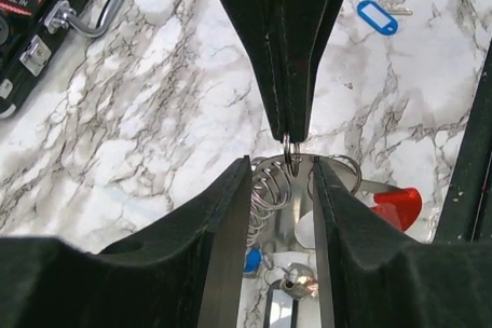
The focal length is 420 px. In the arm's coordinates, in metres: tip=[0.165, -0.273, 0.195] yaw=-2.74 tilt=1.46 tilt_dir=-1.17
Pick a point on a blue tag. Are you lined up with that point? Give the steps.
Blue tag: pixel (369, 10)
Going straight down, the gripper lands at: (290, 282)
Gap right in the image ≈ 0.077 m
Gap up in the image ≈ 0.263 m
Image right, in the arm's axes = (cos(yaw), sin(yaw)) = (cos(-2.74), sin(-2.74)) = (-0.920, -0.391)
Image up, in the arm's axes = (-sin(yaw), cos(yaw)) = (0.391, -0.920)
Move = gap right × image right + gap up × image up = 0.077 × (-0.920, -0.391) + 0.263 × (0.391, -0.920) = (0.032, -0.272) m
Goal = tip + move = (0.165, -0.273) + (0.032, -0.272) = (0.197, -0.545) m
Distance to move = √(0.032² + (-0.272)²) = 0.274 m
Lined up (within 0.02 m)? 0.274 ≥ 0.02, so no
